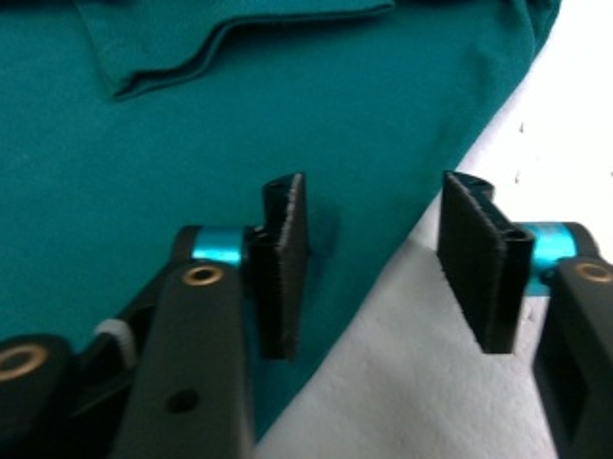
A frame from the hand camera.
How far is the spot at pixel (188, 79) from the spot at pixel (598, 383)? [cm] 13.4 cm
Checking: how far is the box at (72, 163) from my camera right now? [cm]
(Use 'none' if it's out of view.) none
